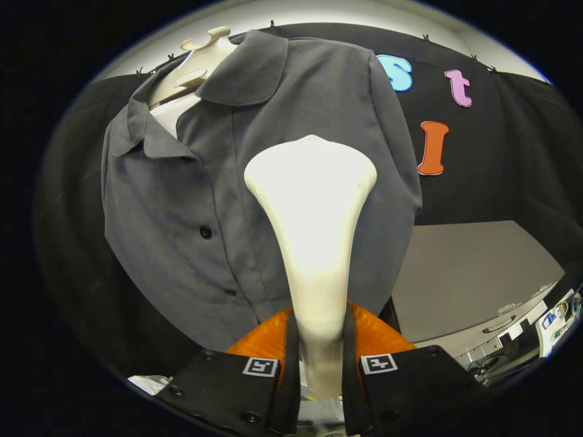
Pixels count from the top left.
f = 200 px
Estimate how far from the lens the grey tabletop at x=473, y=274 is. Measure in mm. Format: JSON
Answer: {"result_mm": 249}
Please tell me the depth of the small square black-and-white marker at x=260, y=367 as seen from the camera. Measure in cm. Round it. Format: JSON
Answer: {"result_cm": 6}
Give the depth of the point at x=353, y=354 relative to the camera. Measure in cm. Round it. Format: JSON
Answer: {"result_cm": 7}
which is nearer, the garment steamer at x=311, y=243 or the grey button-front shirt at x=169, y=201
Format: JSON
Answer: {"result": "garment steamer"}
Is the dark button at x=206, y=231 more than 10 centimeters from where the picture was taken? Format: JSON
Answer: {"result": true}
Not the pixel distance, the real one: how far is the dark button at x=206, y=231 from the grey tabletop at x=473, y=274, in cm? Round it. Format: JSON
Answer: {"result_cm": 46}
